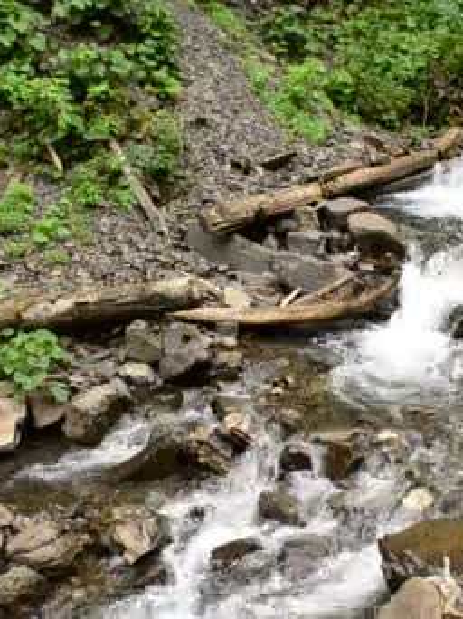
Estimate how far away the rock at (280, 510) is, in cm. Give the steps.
Edges: (257, 508), (302, 508)
True span: about 29.8 cm
Span in pixels = 302 - 257 = 45 px
Focal length: about 840 px
Distance from the camera = focal length * true span / span in pixels = 840 * 29.8 / 45 = 556.3 cm
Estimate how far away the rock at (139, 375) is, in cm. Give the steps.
Edges: (118, 371), (155, 376)
True span: about 31.2 cm
Span in pixels = sqrt((155 - 118)^2 + (376 - 371)^2) = 37 px
Distance from the camera = focal length * true span / span in pixels = 840 * 31.2 / 37 = 708.3 cm
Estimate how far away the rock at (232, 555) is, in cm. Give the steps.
Edges: (211, 564), (258, 539)
True span: about 33.5 cm
Span in pixels = sqrt((258 - 211)^2 + (564 - 539)^2) = 53 px
Distance from the camera = focal length * true span / span in pixels = 840 * 33.5 / 53 = 530.9 cm
